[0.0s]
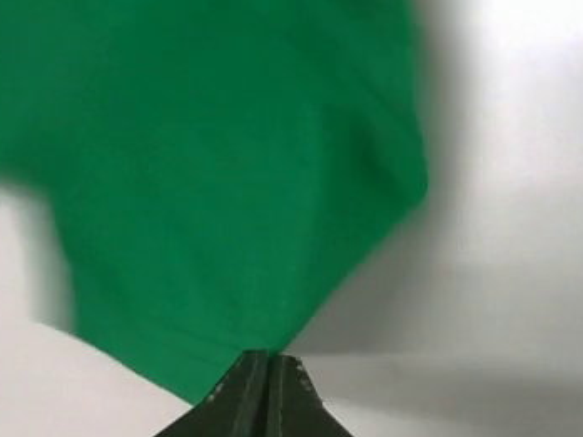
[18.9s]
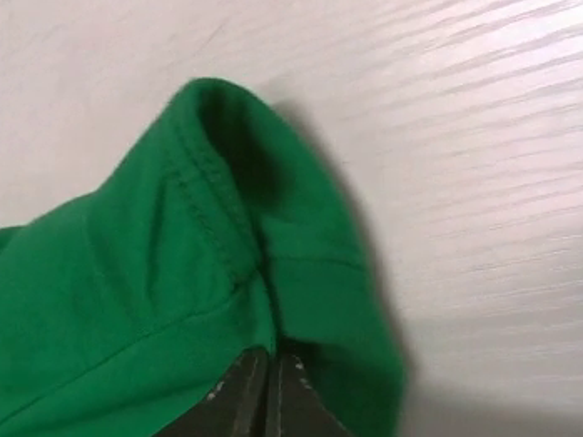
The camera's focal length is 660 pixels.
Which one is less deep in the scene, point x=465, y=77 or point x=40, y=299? point x=465, y=77
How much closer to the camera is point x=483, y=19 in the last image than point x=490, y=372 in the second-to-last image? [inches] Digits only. 2.6
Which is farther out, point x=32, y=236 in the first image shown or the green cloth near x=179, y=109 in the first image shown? point x=32, y=236 in the first image shown
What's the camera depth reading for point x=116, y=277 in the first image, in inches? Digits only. 9.4
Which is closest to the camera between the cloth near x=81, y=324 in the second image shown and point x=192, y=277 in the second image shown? point x=192, y=277 in the second image shown
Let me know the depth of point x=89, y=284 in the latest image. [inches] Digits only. 6.9
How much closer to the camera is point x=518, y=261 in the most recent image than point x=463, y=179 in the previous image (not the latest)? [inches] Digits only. 2.4
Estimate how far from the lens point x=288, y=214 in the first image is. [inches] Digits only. 7.8
